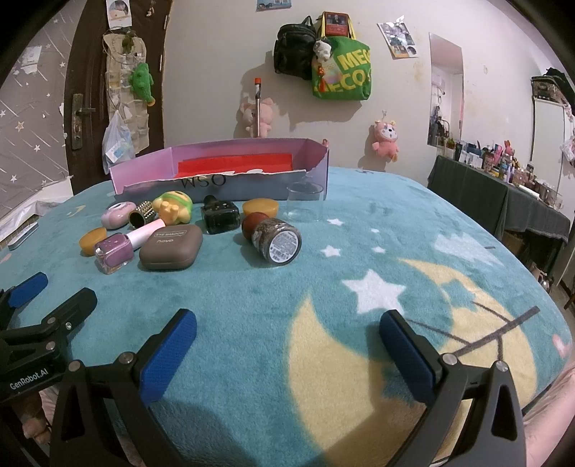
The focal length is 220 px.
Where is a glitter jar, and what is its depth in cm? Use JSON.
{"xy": [276, 239], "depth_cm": 15.1}
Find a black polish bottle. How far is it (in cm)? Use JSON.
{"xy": [220, 216], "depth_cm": 19.4}
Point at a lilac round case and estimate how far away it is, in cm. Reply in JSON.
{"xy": [116, 214], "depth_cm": 20.4}
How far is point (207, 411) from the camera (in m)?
0.068
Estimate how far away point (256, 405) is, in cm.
7.4
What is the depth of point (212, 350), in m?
0.096
